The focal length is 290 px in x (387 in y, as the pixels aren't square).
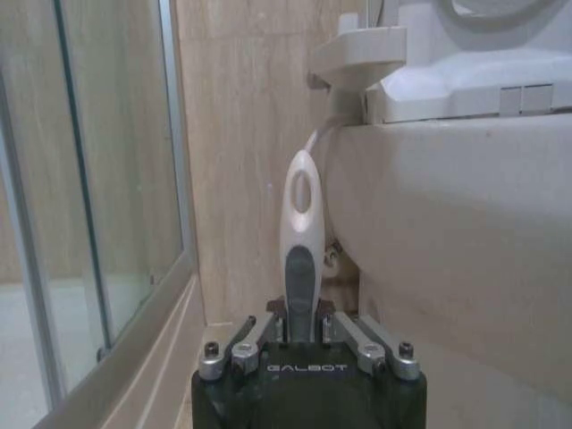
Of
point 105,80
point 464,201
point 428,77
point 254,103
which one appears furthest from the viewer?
point 254,103

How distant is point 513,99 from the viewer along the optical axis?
40.9cm

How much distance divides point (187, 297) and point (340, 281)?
392 mm

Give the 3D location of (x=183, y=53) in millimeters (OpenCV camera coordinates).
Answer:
(-249, -291, 686)

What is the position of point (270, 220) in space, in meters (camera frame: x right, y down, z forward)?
(-0.045, 0.007, 0.725)

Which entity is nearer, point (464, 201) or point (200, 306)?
point (464, 201)

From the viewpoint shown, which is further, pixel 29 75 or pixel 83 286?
pixel 83 286

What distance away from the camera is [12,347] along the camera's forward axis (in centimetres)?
30.7

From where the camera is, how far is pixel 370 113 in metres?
0.445

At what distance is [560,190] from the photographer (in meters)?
0.196

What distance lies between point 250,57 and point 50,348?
573 mm

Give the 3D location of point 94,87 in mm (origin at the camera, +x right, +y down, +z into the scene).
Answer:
(-310, -155, 459)

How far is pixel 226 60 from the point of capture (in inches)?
27.32

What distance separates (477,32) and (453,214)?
297mm

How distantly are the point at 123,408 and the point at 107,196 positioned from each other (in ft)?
0.867

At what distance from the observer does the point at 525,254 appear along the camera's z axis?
228 mm

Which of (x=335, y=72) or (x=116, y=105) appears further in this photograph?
(x=116, y=105)

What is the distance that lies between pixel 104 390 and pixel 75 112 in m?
0.303

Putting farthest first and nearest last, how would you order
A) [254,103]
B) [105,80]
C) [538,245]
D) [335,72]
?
[254,103], [105,80], [335,72], [538,245]

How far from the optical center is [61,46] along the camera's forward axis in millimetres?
379

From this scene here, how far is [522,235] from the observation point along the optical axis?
8.78 inches

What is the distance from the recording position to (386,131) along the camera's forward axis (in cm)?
37.2

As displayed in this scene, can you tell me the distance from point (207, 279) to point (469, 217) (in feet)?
1.979
